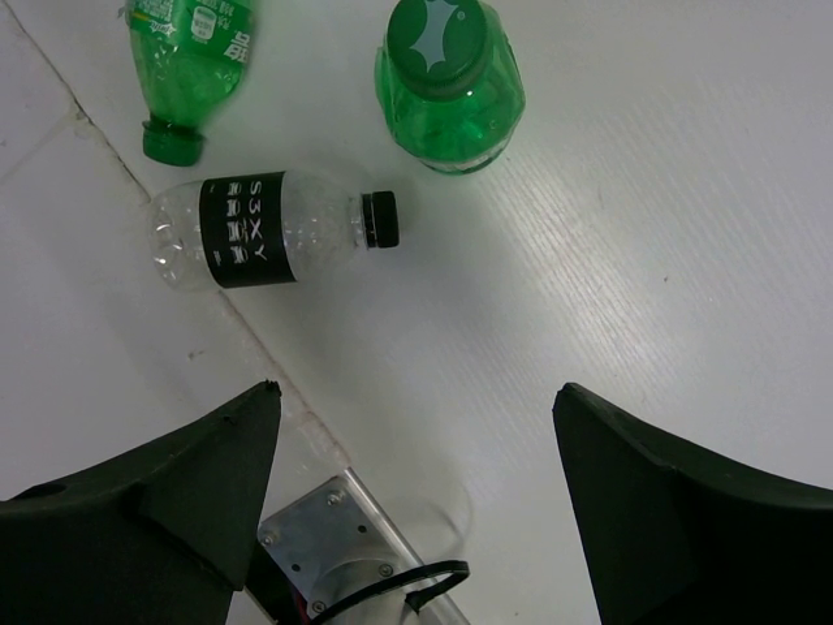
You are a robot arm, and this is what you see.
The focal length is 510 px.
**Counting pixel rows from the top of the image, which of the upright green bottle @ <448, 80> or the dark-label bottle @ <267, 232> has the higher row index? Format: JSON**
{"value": "the dark-label bottle"}

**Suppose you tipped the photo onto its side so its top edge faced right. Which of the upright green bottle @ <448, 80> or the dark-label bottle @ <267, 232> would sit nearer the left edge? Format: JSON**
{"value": "the dark-label bottle"}

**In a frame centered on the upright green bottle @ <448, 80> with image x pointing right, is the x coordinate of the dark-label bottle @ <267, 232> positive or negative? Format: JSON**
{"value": "negative"}

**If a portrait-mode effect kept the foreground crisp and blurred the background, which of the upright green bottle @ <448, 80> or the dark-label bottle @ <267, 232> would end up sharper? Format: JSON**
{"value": "the upright green bottle"}

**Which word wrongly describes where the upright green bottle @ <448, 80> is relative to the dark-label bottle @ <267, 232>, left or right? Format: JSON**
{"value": "left"}

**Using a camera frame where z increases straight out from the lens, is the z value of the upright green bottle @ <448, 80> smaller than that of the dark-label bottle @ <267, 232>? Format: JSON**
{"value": "yes"}

